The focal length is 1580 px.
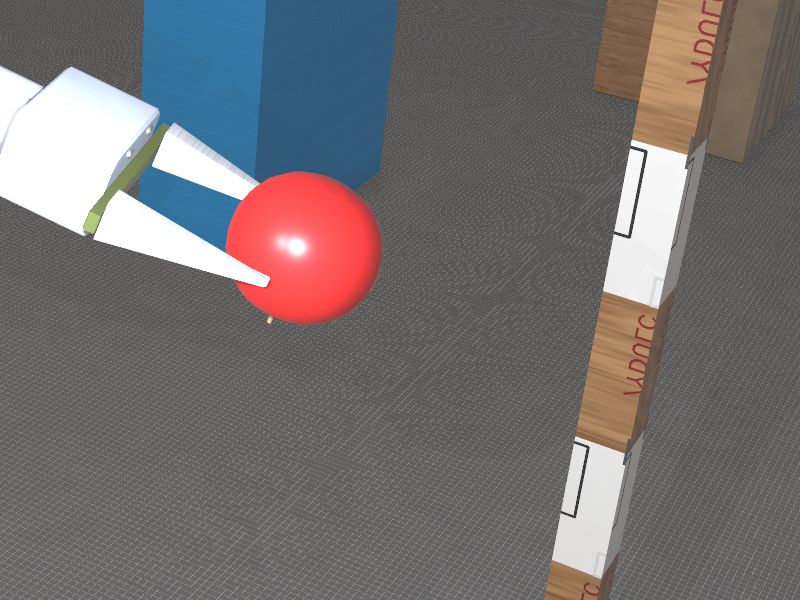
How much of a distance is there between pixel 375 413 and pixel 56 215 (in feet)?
5.412

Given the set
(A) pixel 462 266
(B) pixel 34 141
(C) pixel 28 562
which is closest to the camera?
(B) pixel 34 141

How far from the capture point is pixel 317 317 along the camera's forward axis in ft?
2.490

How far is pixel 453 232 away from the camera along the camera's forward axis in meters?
2.935

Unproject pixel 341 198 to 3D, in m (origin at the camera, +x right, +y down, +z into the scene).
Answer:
(-0.028, -0.049, 0.755)

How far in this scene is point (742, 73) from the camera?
3285 millimetres

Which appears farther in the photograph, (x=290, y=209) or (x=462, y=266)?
(x=462, y=266)

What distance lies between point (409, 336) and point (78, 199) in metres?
1.859

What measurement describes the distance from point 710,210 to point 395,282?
759mm

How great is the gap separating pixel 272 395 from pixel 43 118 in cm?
167.3

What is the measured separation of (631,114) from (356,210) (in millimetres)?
2876

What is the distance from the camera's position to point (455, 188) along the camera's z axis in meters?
3.107

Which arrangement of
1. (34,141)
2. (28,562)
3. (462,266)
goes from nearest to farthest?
(34,141) → (28,562) → (462,266)

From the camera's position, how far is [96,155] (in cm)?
72.6

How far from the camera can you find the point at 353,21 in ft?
9.222

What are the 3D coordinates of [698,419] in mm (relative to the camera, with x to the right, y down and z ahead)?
(464, 186, 2451)

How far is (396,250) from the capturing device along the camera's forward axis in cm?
284.7

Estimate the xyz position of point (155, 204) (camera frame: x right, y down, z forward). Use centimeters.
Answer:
(-42.8, -16.7, 276.4)

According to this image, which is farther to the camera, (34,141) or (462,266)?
(462,266)

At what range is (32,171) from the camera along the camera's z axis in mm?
731

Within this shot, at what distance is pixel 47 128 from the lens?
2.377 feet

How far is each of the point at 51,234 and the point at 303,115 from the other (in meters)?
0.488
